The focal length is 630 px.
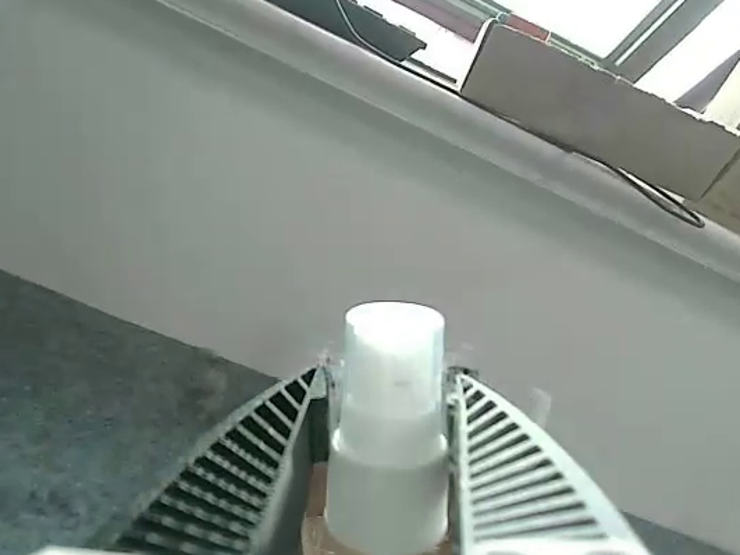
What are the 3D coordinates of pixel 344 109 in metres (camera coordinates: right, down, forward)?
(-0.018, -0.117, 0.438)

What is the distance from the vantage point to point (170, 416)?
43.0 cm

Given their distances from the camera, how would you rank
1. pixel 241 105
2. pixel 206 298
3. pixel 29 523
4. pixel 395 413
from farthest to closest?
pixel 206 298 > pixel 241 105 > pixel 29 523 > pixel 395 413

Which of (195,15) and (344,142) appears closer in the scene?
(195,15)

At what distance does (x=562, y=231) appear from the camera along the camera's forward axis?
47.4cm

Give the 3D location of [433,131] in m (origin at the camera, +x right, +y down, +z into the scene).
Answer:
(0.042, -0.096, 0.417)

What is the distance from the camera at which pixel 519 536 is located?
0.082m

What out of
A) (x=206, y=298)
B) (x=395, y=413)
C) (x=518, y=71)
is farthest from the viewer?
(x=206, y=298)

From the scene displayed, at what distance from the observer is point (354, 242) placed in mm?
484

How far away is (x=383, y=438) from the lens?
0.112 m

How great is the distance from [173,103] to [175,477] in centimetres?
39.5

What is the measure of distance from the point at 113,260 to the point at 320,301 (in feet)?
0.544

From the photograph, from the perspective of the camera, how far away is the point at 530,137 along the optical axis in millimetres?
410

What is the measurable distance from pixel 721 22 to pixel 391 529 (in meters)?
0.685

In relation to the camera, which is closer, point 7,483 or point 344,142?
point 7,483

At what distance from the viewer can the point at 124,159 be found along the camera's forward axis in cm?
45.7

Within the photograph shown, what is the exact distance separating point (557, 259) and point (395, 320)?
15.60 inches

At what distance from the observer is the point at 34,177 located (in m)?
0.462

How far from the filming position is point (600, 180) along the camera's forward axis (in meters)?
0.417

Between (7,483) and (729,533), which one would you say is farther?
(729,533)

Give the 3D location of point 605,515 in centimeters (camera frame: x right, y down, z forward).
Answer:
(3.2, 3.2, 8.6)

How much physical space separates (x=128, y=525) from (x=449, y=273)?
1.382ft

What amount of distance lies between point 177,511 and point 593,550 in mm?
56
